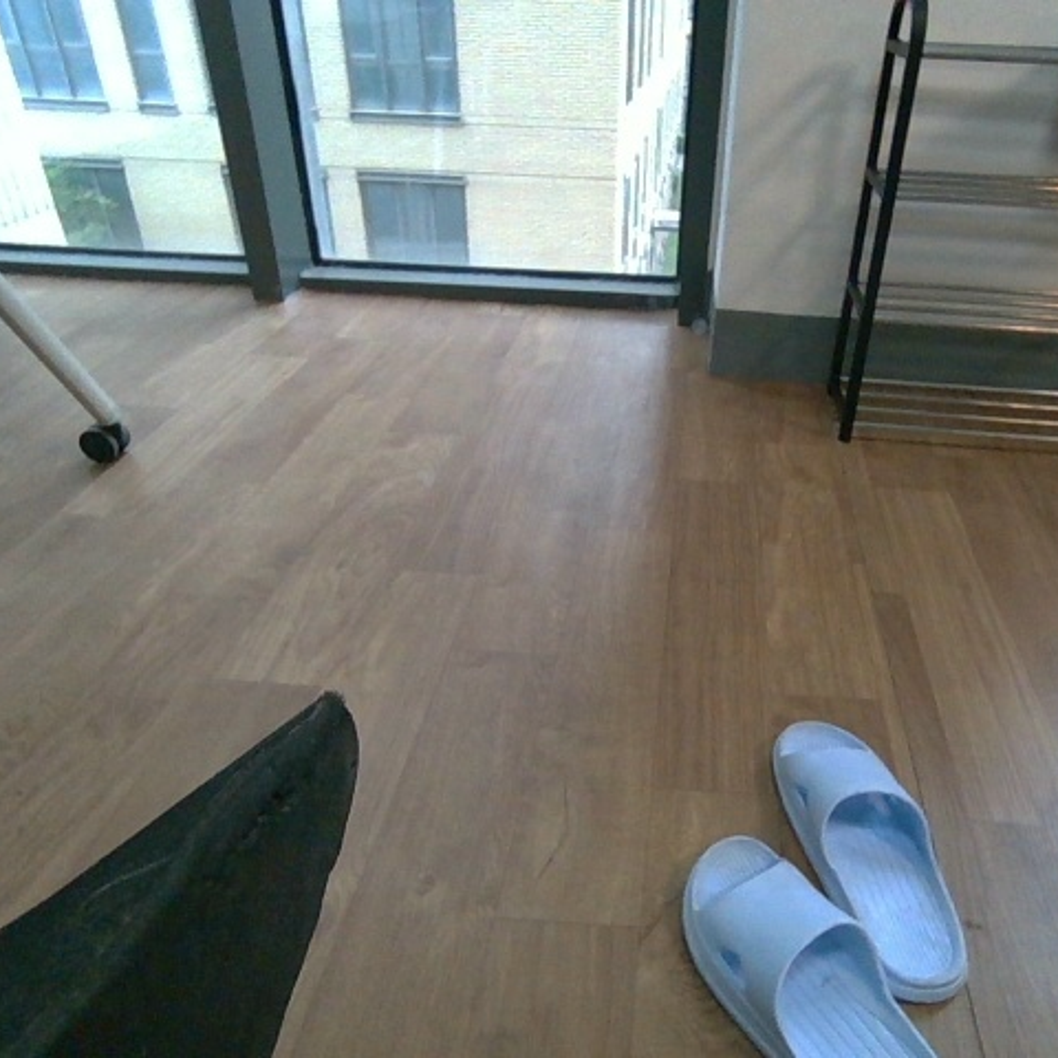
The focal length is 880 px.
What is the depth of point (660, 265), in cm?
193.7
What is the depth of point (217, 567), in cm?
98.1
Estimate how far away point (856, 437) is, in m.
1.283
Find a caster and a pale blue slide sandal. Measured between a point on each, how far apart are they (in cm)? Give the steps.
Caster: pixel (102, 441), depth ~ 119.3 cm
Pale blue slide sandal: pixel (865, 836), depth ~ 67.0 cm
Offset in the image plane ~ 96.9 cm
Depth offset = 119.3 - 67.0 = 52.3 cm
Total distance = sqrt(offset in the image plane**2 + depth offset**2) = sqrt(96.9**2 + 52.3**2) = 110.1 cm
